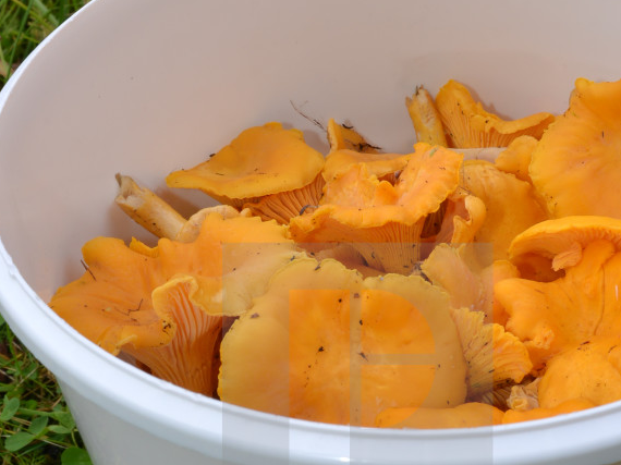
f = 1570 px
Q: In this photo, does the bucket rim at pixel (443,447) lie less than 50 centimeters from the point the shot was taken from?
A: Yes.
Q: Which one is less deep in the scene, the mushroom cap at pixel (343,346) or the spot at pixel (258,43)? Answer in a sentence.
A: Checking the mushroom cap at pixel (343,346) against the spot at pixel (258,43), the one with less depth is the mushroom cap at pixel (343,346).
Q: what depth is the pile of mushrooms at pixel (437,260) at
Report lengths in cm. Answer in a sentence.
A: From where the picture was taken, the pile of mushrooms at pixel (437,260) is about 50.3 centimeters away.
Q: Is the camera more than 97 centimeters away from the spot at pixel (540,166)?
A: No.
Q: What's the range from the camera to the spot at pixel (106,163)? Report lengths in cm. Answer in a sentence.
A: Along the camera's viewing axis, the spot at pixel (106,163) is 55.1 centimeters out.
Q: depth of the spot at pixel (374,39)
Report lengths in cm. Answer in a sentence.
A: The distance from the camera to the spot at pixel (374,39) comes out to 60.7 centimeters.
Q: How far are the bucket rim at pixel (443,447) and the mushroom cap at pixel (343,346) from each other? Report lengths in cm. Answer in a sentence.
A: The straight-line distance between the bucket rim at pixel (443,447) and the mushroom cap at pixel (343,346) is 8.5 centimeters.
